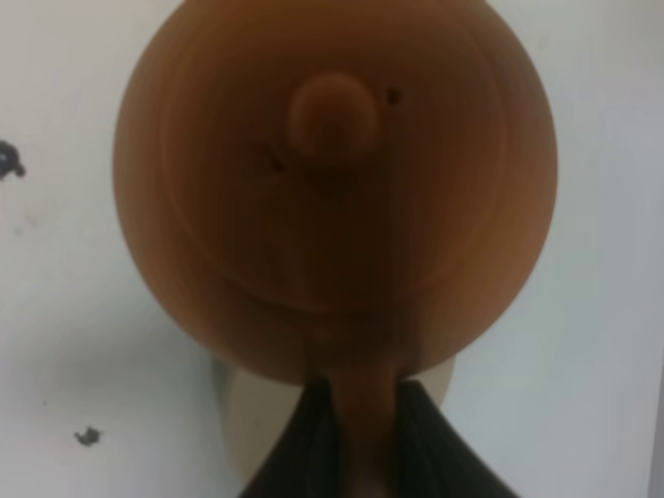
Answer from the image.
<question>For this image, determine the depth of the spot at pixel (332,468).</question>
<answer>Its depth is about 9.9 centimetres.</answer>
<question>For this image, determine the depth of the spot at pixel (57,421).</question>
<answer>Its depth is about 20.1 centimetres.</answer>
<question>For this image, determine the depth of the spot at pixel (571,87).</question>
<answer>Its depth is about 28.5 centimetres.</answer>
